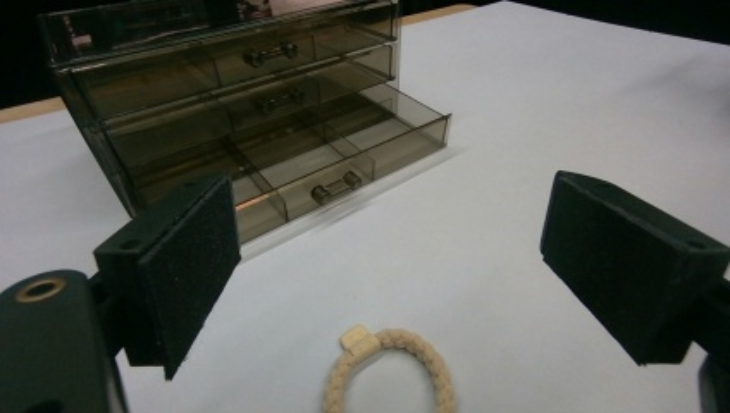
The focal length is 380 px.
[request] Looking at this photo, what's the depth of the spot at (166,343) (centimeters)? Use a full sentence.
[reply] The distance between the lens and the spot at (166,343) is 6.8 cm.
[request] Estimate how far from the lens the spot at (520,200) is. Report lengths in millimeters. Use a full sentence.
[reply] The range from the camera to the spot at (520,200) is 262 mm.
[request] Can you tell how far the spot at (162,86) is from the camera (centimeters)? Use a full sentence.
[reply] From the lens, the spot at (162,86) is about 21.9 cm away.
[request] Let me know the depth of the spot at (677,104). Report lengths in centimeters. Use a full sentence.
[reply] Measured from the camera, the spot at (677,104) is 37.0 cm away.
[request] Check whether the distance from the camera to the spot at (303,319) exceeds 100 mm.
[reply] Yep
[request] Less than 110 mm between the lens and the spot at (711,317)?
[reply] Yep
